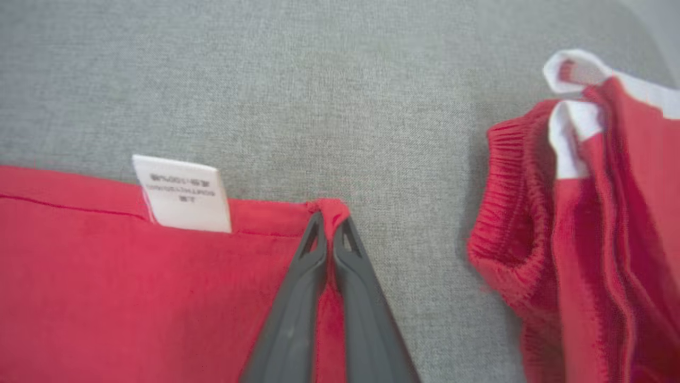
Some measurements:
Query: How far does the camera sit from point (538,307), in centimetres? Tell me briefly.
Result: The distance between the lens and point (538,307) is 9.7 centimetres.
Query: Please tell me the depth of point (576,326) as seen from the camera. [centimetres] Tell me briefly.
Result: The depth of point (576,326) is 8.1 centimetres.
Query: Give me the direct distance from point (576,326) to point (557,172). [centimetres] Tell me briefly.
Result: A string stretched from point (576,326) to point (557,172) would measure 5.1 centimetres.
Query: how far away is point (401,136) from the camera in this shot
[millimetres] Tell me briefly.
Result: Relative to the camera, point (401,136) sits at a depth of 132 millimetres.
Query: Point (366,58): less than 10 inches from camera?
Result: Yes
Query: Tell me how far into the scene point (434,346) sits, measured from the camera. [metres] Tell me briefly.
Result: Seen from the camera, point (434,346) lies at a depth of 0.109 metres.
